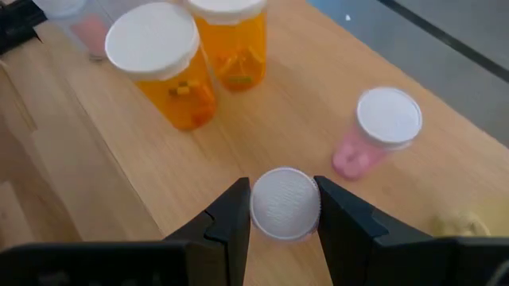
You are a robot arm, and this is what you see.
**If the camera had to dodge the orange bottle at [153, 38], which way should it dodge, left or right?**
Right

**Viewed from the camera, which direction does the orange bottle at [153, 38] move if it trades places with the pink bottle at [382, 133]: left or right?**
Right

